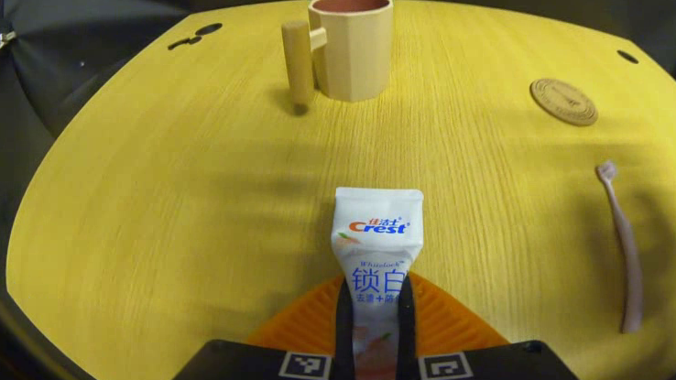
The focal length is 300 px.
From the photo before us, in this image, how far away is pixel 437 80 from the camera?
0.944 ft

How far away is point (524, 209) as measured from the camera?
19.1cm

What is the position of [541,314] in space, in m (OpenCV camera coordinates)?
(0.129, 0.102, 0.145)

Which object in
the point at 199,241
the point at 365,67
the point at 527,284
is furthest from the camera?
the point at 365,67

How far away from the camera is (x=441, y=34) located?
0.352 metres

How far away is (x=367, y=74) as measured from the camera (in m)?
0.251

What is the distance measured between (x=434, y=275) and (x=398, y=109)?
0.574ft

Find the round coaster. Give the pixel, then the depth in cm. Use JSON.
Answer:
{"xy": [564, 102], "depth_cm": 25.0}

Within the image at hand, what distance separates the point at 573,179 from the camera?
19.7cm

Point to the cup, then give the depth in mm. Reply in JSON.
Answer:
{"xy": [349, 45], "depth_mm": 221}

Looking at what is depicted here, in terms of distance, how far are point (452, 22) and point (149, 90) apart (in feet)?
1.600

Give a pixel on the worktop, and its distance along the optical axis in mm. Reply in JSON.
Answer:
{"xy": [160, 181], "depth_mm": 237}

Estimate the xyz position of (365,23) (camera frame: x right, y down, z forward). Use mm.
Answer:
(19, -156, 206)

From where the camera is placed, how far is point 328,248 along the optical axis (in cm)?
19.3

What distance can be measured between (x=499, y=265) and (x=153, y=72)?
51.4 cm

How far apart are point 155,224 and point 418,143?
238mm

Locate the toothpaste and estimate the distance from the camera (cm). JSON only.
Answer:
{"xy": [376, 245], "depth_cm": 13.2}

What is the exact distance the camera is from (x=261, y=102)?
288mm

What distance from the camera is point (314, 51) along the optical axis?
240mm

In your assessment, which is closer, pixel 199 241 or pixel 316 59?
pixel 199 241

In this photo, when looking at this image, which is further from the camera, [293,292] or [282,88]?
[282,88]
